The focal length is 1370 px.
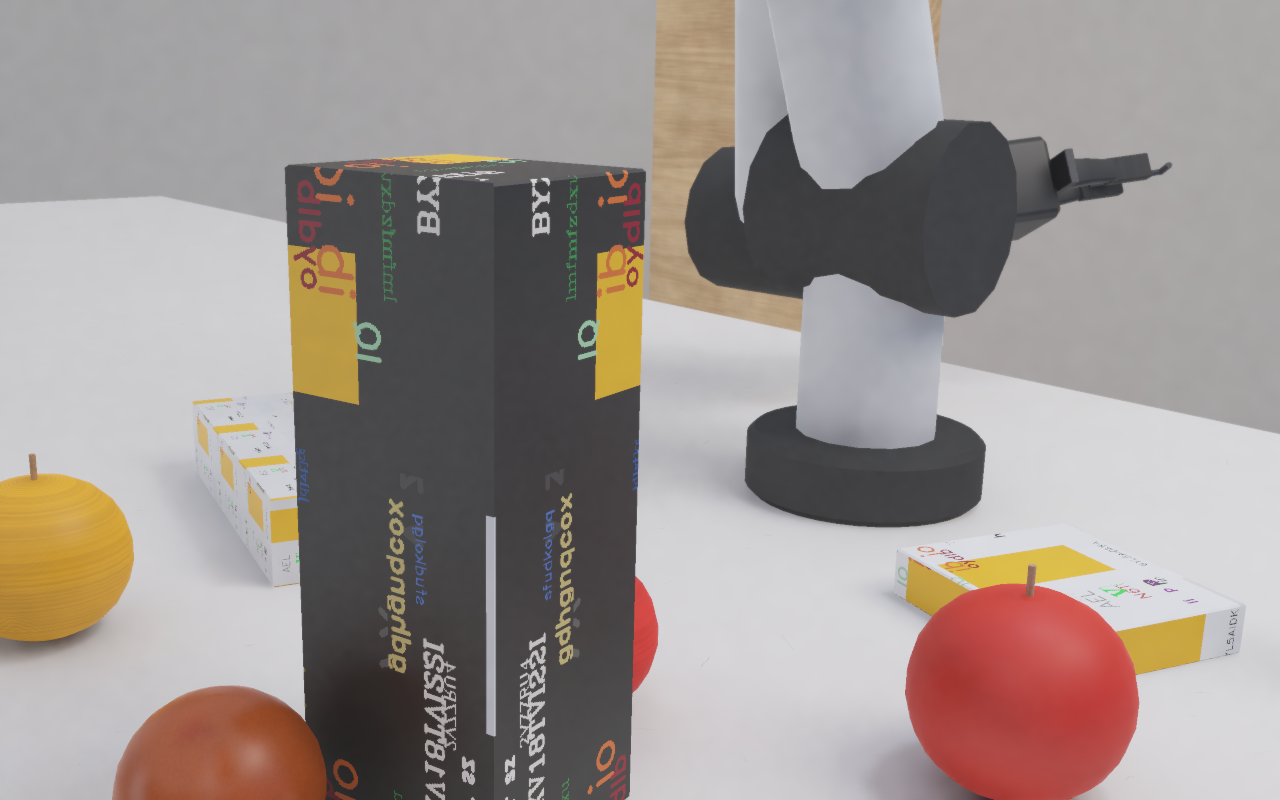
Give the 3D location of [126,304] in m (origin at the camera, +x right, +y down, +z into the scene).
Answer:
(-0.464, -0.086, 1.237)

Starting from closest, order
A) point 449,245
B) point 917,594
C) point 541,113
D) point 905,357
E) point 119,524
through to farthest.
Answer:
1. point 449,245
2. point 119,524
3. point 917,594
4. point 905,357
5. point 541,113

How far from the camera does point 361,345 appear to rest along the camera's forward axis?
0.37 m

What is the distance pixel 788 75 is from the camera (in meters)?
0.66

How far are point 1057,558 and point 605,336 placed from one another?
11.76 inches

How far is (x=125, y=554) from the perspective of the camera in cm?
53.7

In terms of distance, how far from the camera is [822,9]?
625 millimetres

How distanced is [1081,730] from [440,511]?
0.659 feet

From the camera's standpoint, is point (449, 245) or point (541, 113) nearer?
point (449, 245)

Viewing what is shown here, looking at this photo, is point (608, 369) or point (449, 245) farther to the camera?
point (608, 369)

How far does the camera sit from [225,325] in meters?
1.16

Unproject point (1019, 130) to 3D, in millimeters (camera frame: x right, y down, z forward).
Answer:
(815, -579, 2936)

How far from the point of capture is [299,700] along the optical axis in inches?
19.45

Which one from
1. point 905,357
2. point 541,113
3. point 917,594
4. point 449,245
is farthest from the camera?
point 541,113

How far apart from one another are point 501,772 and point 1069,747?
0.17 m

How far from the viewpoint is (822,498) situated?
69.4 cm

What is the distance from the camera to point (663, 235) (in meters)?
2.36

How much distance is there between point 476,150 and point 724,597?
2.98 meters

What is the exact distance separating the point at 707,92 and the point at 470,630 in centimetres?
196.0

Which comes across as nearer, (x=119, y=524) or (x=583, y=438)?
(x=583, y=438)

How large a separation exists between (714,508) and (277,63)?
10.569 feet

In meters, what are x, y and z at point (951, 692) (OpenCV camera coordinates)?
(0.095, 0.089, 0.417)

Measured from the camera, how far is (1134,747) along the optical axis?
0.48 m
